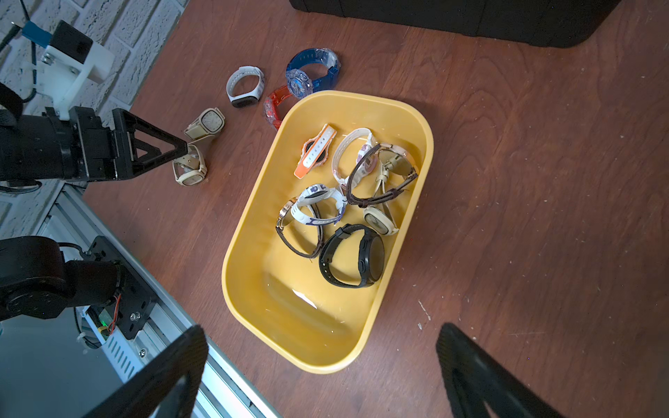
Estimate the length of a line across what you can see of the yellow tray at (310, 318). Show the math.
Actual size ≈ 24.5 cm
Opposite edges: (276, 351), (372, 96)
Apparent size = √((372 - 276)² + (351 - 96)²) = 272 px
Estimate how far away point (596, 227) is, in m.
0.21
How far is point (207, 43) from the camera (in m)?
0.46
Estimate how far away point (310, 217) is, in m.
0.26
